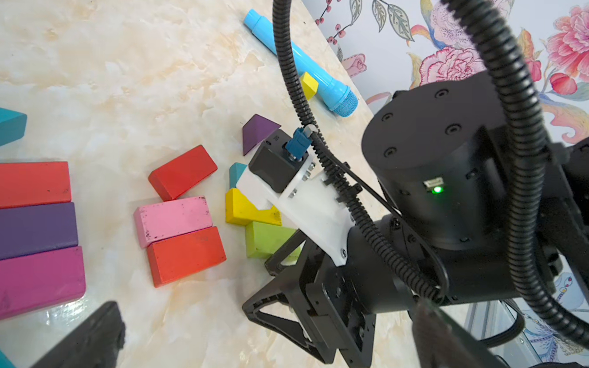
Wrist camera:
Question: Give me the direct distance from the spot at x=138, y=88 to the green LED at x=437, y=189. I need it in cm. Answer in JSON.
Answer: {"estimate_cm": 28.5}

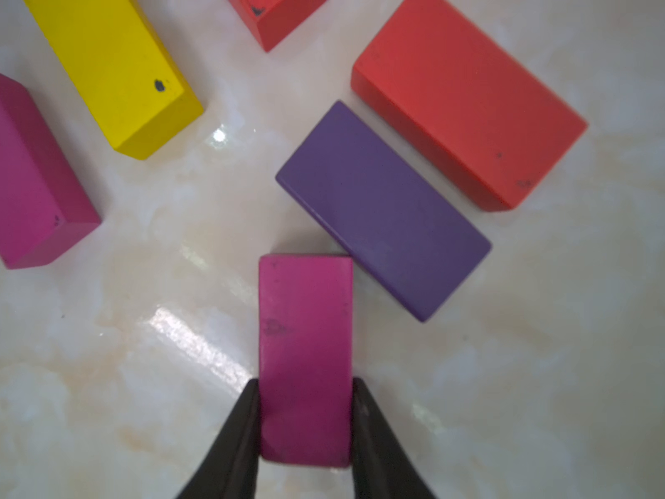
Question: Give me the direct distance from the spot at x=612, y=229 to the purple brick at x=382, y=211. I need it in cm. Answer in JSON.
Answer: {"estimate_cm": 7.7}

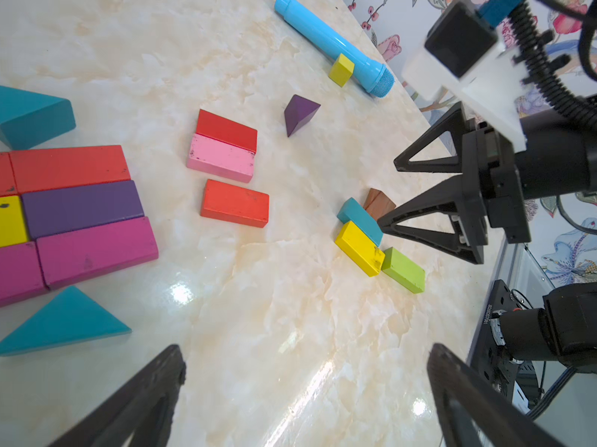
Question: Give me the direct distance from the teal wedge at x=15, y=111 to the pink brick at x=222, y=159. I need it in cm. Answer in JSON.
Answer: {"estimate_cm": 13.3}

